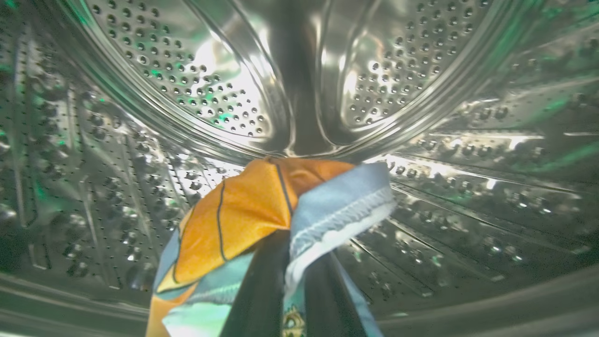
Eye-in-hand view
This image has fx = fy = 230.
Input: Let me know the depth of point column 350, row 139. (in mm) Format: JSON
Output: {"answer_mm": 274}
